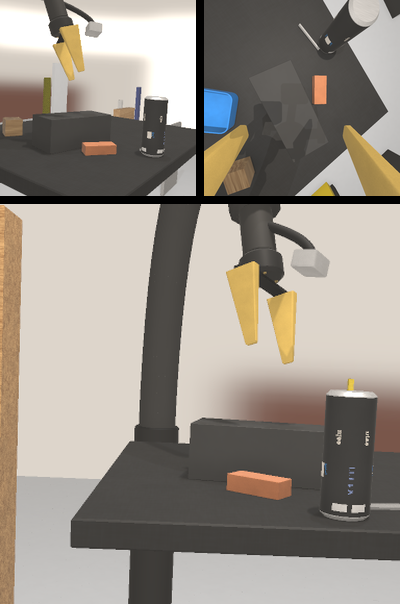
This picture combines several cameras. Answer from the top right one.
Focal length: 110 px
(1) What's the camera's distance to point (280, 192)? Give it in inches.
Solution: Estimated at 11.5 inches.
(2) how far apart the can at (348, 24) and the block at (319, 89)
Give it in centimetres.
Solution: About 14.3 centimetres apart.
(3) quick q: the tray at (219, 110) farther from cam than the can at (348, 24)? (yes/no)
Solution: Yes
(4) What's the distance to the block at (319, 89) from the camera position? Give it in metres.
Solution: Its depth is about 0.271 metres.
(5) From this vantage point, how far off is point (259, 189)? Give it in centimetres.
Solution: Depth: 28.1 centimetres.
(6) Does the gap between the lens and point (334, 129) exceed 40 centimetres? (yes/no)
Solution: No
